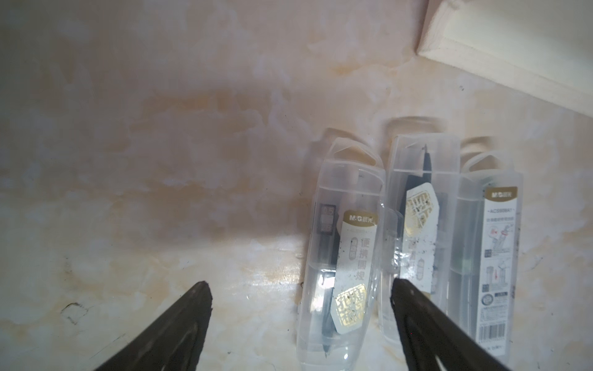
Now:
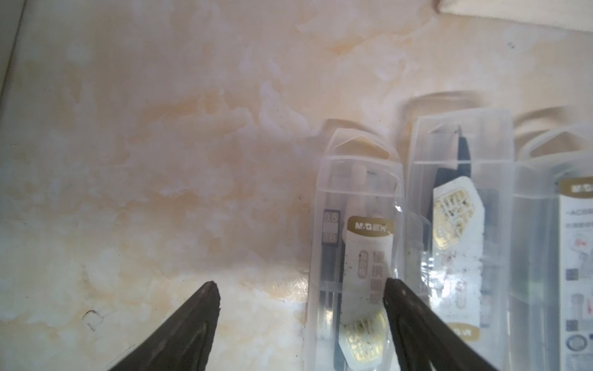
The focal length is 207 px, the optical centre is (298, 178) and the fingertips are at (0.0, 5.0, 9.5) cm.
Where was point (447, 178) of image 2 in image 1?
[416, 183]
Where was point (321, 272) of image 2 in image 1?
[317, 255]
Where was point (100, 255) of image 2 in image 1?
[88, 245]
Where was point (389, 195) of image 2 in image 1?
[375, 194]
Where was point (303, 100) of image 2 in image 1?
[308, 109]
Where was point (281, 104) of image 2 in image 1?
[289, 110]
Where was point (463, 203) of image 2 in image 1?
[426, 202]
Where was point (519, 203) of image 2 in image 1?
[460, 204]
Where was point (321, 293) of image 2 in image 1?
[317, 273]
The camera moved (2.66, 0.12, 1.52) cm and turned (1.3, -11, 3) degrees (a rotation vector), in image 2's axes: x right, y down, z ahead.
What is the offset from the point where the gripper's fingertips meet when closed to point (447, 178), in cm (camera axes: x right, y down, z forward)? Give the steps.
Same point in image 1: (416, 183)
Lens distortion: small
Corrected for the turn = (416, 183) rotated by (-1.3, 11, -3) degrees = (476, 181)
Disparity in x = 476 - 447 = 29 px
Pixels from centre = 476 - 298 = 178 px
Depth = (focal length × move right - pixels from centre × move ahead) / disparity = (207 × 2.66 - 178 × 1.52) / 29 = (550.62 - 270.56) / 29 = 280.06 / 29 = 9.7 cm
Right of the camera = (x - centre x) × depth / focal length = (447 - 298) × 9.7 / 207 = 7.0 cm
Down from the camera = (y - centre y) × depth / focal length = (178 - 178) × 9.7 / 207 = 0.0 cm
Offset = (right, down, depth) - fingertips = (7.0, 0.0, 9.7) - (0.0, 5.0, 9.5) = (7.0, -5.0, 0.2) cm
Would closing now pinch that exact spot? no
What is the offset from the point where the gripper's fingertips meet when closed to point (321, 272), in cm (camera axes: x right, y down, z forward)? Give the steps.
Same point in image 1: (317, 255)
Lens distortion: small
Corrected for the turn = (317, 255) rotated by (-1.3, 11, -3) degrees = (363, 261)
Disparity in x = 363 - 321 = 42 px
Pixels from centre = 363 - 298 = 65 px
Depth = (focal length × move right - pixels from centre × move ahead) / disparity = (207 × 2.66 - 65 × 1.52) / 42 = (550.62 - 98.8) / 42 = 451.82 / 42 = 10.8 cm
Right of the camera ≈ 1.2 cm
Down from the camera ≈ 4.6 cm
Offset = (right, down, depth) - fingertips = (1.2, 4.6, 10.8) - (0.0, 5.0, 9.5) = (1.2, -0.4, 1.3) cm
Would closing now pinch that exact spot? maybe
